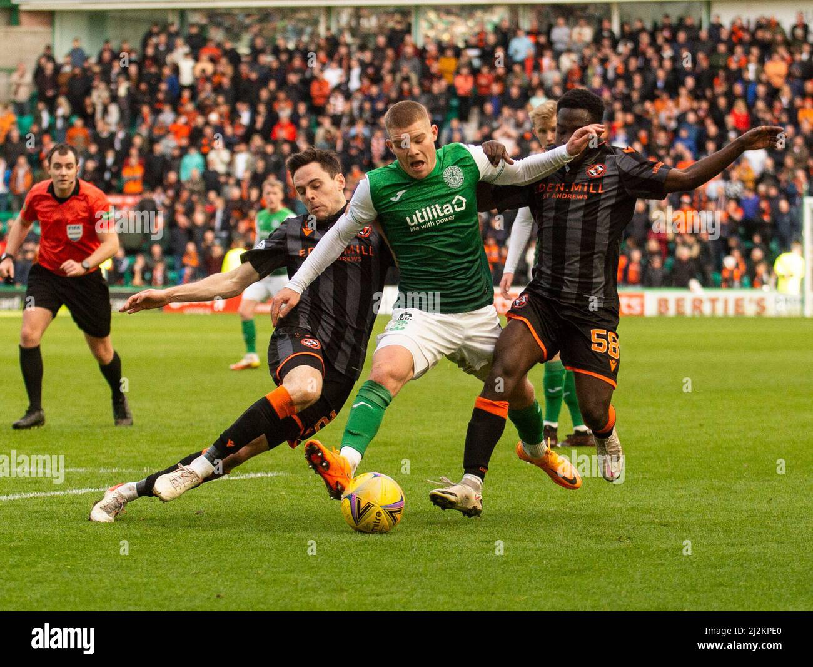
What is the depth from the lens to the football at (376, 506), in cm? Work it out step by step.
Edge pixels: (340, 503), (404, 503)
Actual span parallel to the image plane ~ 28.6 cm
Span in the image = 404 - 340 = 64 px
Focal length ~ 1250 px
Depth = focal length * actual span / span in the image = 1250 * 28.6 / 64 = 558.6 cm
